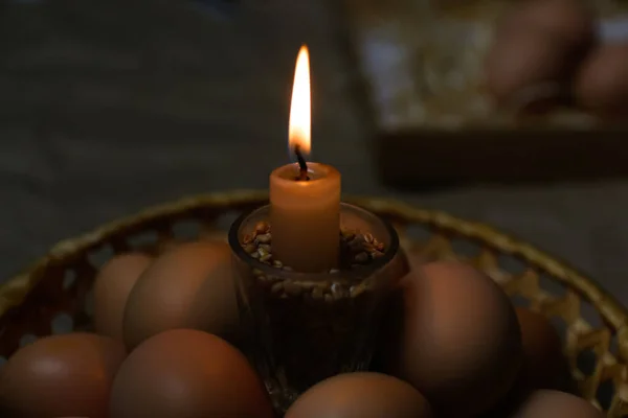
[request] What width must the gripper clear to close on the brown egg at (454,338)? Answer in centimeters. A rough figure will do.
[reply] The estimated width of the brown egg at (454,338) is 5 cm.
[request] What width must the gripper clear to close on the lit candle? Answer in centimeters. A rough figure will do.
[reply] The estimated width of the lit candle is 2 cm.
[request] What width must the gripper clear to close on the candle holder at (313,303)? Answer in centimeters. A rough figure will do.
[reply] The estimated width of the candle holder at (313,303) is 5 cm.
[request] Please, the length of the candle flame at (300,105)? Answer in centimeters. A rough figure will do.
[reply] The estimated length of the candle flame at (300,105) is 3 cm.
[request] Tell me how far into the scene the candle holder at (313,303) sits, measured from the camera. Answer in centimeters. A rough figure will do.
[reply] As far as I can tell, the candle holder at (313,303) is 33 cm from the camera.
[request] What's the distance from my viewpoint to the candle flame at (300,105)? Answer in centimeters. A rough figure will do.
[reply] The camera depth at the candle flame at (300,105) is 34 cm.
